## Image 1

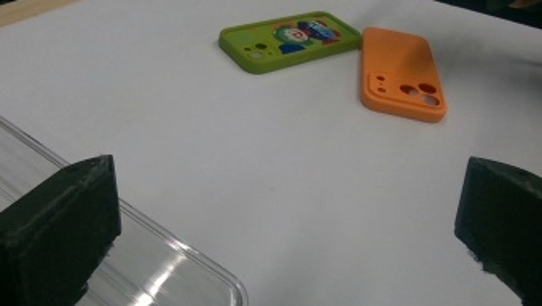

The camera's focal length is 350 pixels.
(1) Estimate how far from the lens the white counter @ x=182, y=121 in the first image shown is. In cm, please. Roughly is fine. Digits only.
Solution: 27
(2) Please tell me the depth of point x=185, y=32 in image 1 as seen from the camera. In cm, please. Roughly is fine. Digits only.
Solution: 37
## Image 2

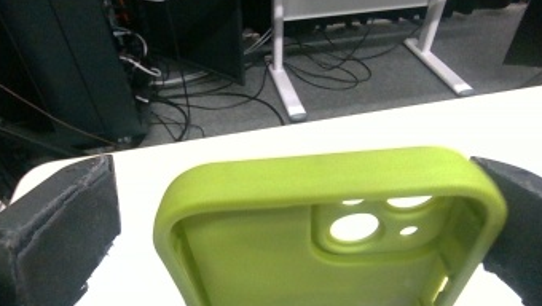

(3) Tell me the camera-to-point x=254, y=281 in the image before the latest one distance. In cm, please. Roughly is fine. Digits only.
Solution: 19
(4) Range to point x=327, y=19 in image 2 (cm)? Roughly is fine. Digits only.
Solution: 200
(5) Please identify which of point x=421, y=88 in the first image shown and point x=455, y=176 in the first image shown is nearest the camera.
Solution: point x=455, y=176 in the first image shown
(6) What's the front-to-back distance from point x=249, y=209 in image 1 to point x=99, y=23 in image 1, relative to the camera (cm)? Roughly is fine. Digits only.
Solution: 14
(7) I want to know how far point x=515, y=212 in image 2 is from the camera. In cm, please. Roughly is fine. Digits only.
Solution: 7
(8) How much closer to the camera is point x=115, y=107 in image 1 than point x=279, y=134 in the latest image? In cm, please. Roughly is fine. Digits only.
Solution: 7
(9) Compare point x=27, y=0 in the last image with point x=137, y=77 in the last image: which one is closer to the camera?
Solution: point x=27, y=0 in the last image
